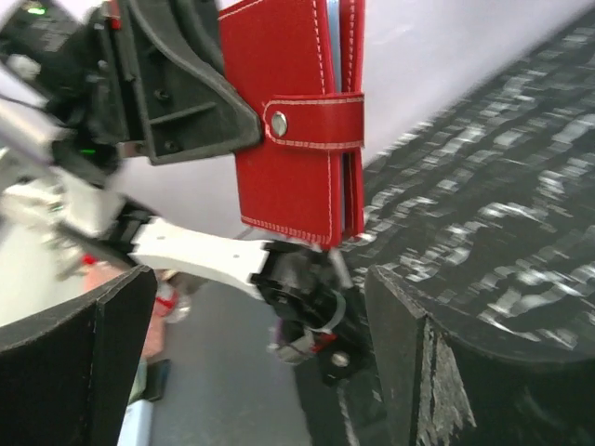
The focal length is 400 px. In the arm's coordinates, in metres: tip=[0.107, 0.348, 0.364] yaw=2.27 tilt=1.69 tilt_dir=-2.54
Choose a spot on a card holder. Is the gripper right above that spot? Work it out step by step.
Card holder: at (295, 122)
Going straight down, the gripper lands: below the picture
Gap right in the picture ~ 0.034 m
Gap up in the picture ~ 0.047 m
Picture right, in the arm's axes = (cos(yaw), sin(yaw)) = (cos(2.27), sin(2.27)) = (-0.644, 0.765)
Picture up, in the arm's axes = (-sin(yaw), cos(yaw)) = (-0.765, -0.644)
Move = gap right * picture right + gap up * picture up = 0.034 * (-0.644, 0.765) + 0.047 * (-0.765, -0.644) = (-0.058, -0.004) m
New position = tip + move = (0.107, 0.348) + (-0.058, -0.004) = (0.049, 0.344) m
Length of the move = sqrt((-0.058)**2 + (-0.004)**2) = 0.058 m
Lined up (within 0.02 m)? 0.058 >= 0.02, so no
